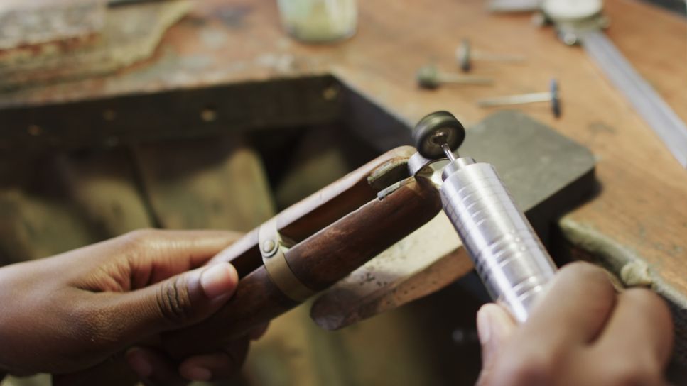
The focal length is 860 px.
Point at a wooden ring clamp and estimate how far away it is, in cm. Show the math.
Location: (317, 247)
Endpoints: (167, 348), (415, 179)
Span in the image = sqrt((415 - 167)^2 + (348 - 179)^2) = 300 px
Actual span: about 12.6 cm
Depth = focal length * actual span / span in the image = 860 * 12.6 / 300 = 36.1 cm
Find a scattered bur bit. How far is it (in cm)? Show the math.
Location: (528, 98)
Endpoints: (477, 102), (558, 97)
Span in the image = sqrt((558 - 477)^2 + (102 - 97)^2) = 81 px
Actual span: about 4.6 cm
Depth = focal length * actual span / span in the image = 860 * 4.6 / 81 = 48.8 cm
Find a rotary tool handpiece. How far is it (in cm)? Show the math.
Location: (489, 223)
Endpoints: (430, 114), (531, 306)
Span in the image = sqrt((531 - 430)^2 + (306 - 114)^2) = 217 px
Actual span: about 7.6 cm
Depth = focal length * actual span / span in the image = 860 * 7.6 / 217 = 30.1 cm
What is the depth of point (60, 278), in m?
0.392
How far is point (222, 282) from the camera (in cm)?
37.1
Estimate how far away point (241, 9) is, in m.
0.640
